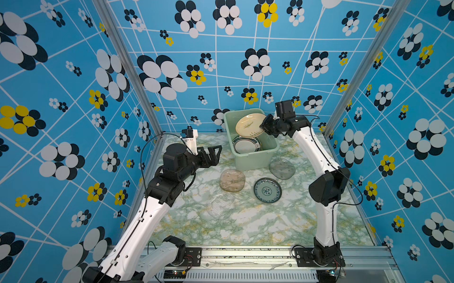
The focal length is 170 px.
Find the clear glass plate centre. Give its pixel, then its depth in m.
(221, 206), 0.894 m
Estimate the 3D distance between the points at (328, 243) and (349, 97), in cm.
79.8
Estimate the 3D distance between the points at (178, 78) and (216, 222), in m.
0.784
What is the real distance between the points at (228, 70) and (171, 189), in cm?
71.7
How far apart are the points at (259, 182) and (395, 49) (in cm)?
85.0
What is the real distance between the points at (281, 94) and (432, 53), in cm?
59.5
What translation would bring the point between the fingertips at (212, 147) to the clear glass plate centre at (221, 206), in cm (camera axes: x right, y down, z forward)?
2.4, 30.4, 20.3
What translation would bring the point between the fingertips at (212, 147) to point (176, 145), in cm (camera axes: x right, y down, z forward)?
-8.7, -0.5, -17.7
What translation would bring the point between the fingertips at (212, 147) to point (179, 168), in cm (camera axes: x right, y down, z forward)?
-7.8, 6.2, -17.9
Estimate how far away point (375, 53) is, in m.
0.814
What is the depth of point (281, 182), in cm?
98.6
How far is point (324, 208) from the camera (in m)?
0.581
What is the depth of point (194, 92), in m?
1.026
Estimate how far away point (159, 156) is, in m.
1.109
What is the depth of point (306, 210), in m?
0.887
